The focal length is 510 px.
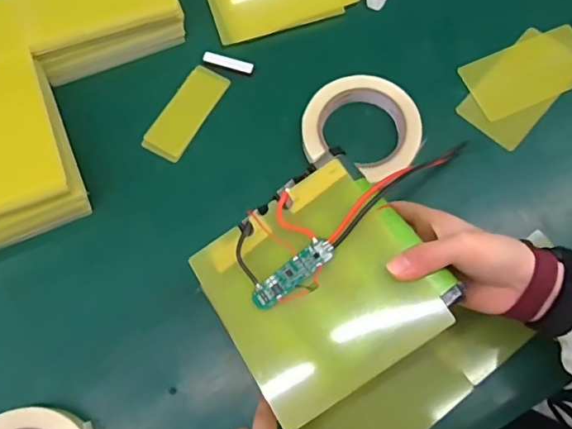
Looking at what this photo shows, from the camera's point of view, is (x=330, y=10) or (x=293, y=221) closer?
(x=293, y=221)

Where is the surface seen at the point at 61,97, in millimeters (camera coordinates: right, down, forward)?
(-223, -117, 513)

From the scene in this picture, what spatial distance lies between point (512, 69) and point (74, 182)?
17.09 inches

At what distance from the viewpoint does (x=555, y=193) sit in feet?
1.532

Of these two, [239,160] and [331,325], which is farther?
[239,160]

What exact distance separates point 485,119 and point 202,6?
1.030 ft

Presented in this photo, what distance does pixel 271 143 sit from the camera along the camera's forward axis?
491 mm

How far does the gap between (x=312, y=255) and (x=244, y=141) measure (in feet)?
0.584

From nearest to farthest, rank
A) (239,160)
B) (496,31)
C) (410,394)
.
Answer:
(410,394) < (239,160) < (496,31)

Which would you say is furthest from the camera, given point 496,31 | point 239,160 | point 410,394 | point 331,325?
point 496,31

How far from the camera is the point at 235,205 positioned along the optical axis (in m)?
0.467

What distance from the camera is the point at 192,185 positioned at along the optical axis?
48.0 centimetres

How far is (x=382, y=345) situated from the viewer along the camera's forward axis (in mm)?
339

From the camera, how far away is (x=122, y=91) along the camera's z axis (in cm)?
51.6

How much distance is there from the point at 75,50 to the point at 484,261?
42.3 cm

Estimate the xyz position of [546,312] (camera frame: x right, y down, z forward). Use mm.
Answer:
(186, 70, 355)

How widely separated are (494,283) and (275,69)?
30.0 cm

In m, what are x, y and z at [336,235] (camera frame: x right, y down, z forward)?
(0.036, 0.015, 0.356)

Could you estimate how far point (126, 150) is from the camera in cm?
49.8

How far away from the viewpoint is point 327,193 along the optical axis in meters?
0.369

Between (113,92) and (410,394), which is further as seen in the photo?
(113,92)

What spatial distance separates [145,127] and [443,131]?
296mm

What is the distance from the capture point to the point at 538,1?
1.807 ft
